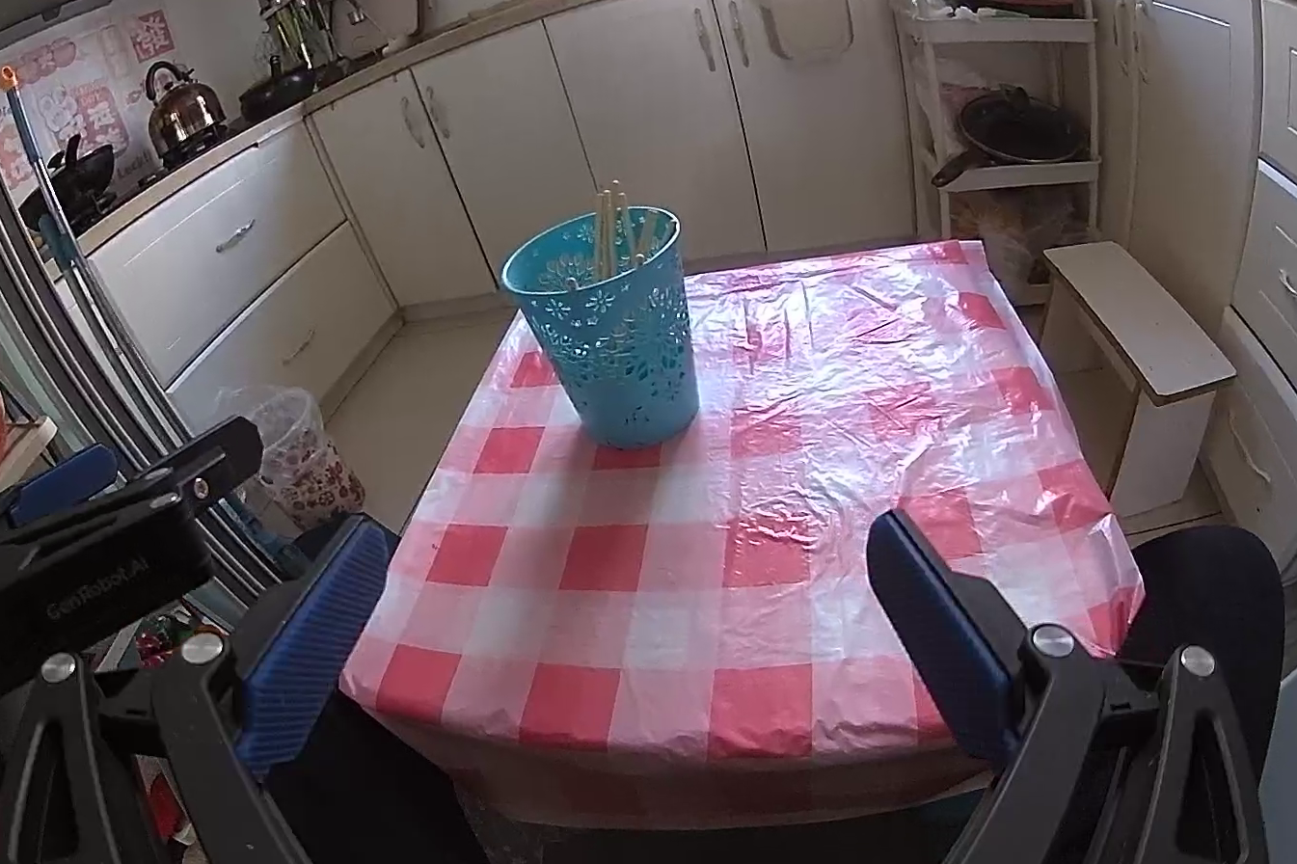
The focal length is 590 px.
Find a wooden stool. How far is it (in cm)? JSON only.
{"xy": [1134, 435], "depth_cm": 57.4}
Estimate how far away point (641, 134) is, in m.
1.289
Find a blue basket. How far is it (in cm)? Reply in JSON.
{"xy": [614, 339], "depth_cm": 40.8}
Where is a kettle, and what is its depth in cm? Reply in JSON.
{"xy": [185, 113], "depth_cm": 119.6}
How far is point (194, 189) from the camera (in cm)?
105.1
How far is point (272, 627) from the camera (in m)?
0.076
